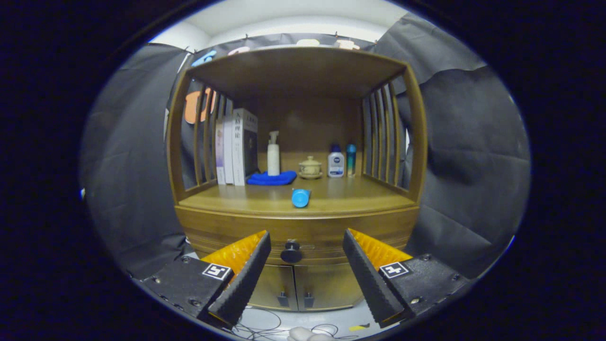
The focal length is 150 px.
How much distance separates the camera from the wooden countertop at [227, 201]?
11.5 inches
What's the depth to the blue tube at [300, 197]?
10.7 inches
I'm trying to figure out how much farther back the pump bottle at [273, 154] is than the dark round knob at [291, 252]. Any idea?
12.5 inches
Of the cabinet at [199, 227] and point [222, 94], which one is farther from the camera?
Point [222, 94]
